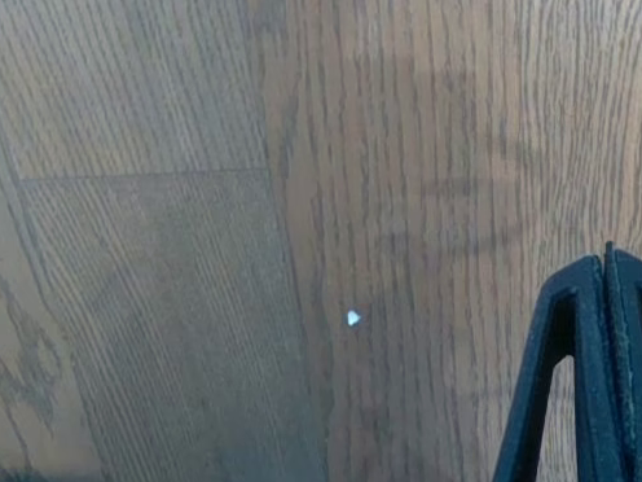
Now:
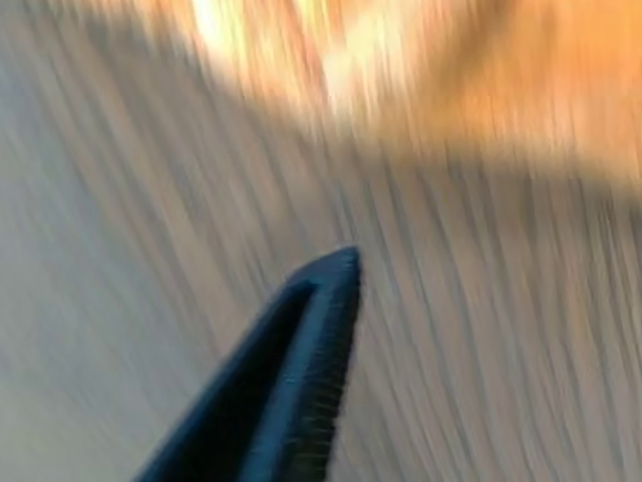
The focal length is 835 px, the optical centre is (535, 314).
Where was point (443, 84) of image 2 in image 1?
out of view
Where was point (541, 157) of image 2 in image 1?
out of view
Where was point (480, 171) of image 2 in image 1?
out of view
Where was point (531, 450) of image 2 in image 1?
out of view
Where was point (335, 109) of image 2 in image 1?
out of view
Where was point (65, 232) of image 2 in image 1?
out of view
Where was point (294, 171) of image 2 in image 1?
out of view
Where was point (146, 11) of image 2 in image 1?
out of view
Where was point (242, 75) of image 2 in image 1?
out of view
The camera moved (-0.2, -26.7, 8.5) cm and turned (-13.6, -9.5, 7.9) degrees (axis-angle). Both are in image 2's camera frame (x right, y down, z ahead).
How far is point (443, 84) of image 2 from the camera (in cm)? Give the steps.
In image 1: out of view, so can't triangulate
Estimated depth ≈ 17.2 cm
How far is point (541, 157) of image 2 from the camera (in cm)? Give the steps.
In image 1: out of view, so can't triangulate
Estimated depth ≈ 18.9 cm
